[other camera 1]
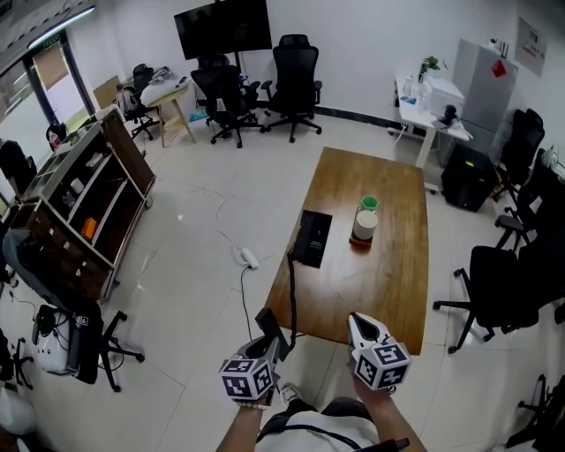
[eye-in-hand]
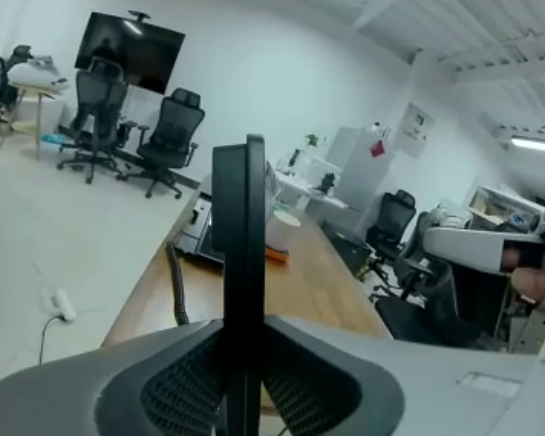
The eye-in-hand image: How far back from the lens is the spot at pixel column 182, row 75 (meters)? 2.13 m.
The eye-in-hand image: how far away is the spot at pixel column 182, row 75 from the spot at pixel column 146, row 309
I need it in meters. 2.63 m.
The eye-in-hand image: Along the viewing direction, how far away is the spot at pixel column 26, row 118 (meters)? 1.58 m.
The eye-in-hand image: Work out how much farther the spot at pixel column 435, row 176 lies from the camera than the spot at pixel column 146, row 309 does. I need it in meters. 2.45 m.
